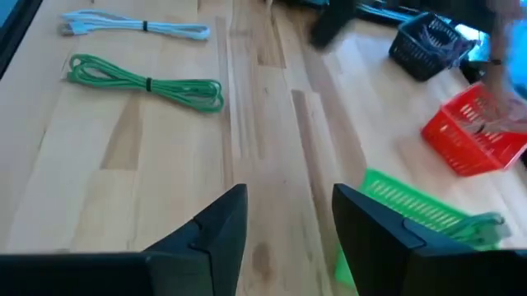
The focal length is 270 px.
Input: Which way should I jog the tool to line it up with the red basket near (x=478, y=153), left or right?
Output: right
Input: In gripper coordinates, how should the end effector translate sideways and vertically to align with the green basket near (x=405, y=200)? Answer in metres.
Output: right by 0.133 and down by 0.093
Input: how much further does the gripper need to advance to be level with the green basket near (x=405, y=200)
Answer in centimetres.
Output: 14.6
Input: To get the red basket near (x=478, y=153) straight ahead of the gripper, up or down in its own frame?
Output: down
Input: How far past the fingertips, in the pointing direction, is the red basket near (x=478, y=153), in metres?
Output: 0.229
